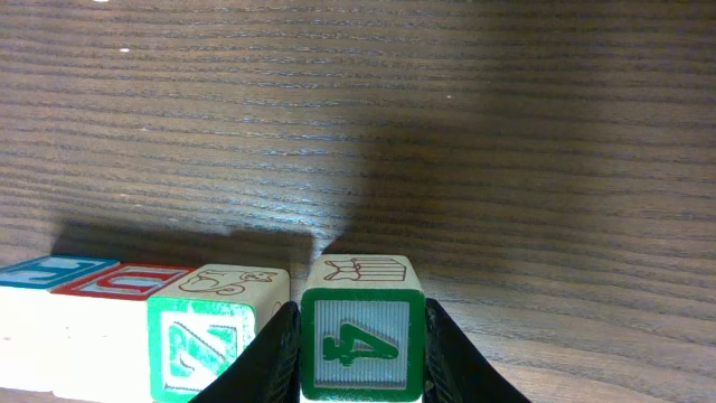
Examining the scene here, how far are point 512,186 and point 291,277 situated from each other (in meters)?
0.08

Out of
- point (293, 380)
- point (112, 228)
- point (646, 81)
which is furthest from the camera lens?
point (112, 228)

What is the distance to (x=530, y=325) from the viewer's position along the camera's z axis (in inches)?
4.46

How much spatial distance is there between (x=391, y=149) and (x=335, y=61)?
3.2cm

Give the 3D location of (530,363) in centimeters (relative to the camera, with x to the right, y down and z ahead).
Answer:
(5.6, 5.2, 11.4)

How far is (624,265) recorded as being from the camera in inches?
4.25

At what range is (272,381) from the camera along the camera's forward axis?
0.208 ft

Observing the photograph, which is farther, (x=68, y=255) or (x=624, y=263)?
(x=68, y=255)

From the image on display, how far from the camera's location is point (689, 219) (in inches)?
4.12

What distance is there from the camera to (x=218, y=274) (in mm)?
113

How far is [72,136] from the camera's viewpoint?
0.409ft

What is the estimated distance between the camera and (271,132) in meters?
0.12

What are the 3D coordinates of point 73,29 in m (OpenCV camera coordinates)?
(-0.094, -0.057, 0.120)

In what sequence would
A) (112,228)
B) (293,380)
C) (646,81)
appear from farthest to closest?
(112,228) > (646,81) > (293,380)

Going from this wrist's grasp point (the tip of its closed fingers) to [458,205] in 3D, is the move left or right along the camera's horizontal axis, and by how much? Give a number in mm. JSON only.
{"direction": "right", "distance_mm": 32}

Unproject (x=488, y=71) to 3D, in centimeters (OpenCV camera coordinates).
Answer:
(4.0, -3.8, 10.7)

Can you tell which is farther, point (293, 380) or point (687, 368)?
point (687, 368)

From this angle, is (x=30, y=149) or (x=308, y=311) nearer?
(x=308, y=311)

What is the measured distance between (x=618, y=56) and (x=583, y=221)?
4.8 cm

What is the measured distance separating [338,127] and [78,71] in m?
0.09

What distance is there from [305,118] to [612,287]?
107 mm

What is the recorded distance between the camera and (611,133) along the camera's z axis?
0.343 ft

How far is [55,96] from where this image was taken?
0.406ft

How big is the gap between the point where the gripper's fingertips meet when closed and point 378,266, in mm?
19

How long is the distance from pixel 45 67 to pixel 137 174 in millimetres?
48

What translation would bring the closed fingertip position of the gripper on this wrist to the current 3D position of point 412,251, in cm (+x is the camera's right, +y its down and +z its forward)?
(1.8, -1.9, 2.0)

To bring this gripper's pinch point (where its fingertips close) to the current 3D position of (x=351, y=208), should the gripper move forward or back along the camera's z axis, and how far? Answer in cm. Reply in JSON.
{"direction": "forward", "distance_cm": 2.1}
